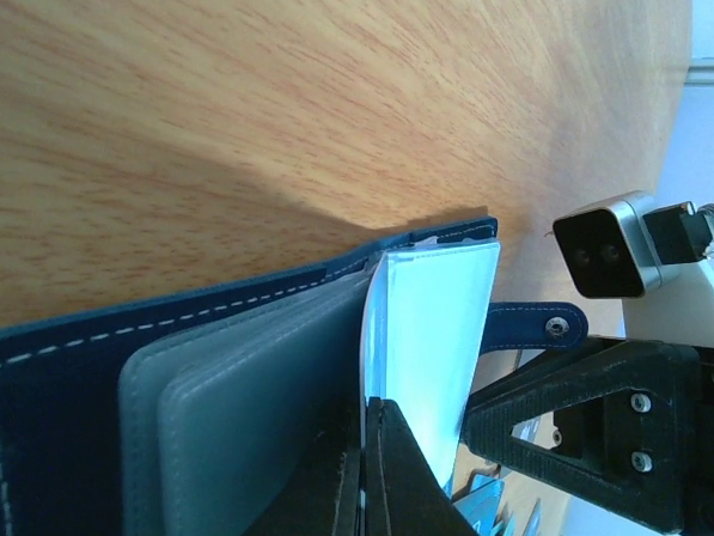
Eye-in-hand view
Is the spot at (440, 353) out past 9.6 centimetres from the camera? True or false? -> true
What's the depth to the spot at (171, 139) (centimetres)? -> The camera is 7.0 centimetres from the spot at (171, 139).
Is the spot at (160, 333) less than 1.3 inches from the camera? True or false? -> false
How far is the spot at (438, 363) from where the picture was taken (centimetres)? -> It's about 15.2 centimetres away.
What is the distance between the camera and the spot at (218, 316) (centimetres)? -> 8.1 centimetres or so.
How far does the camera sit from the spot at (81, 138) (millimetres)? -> Looks like 60 millimetres.
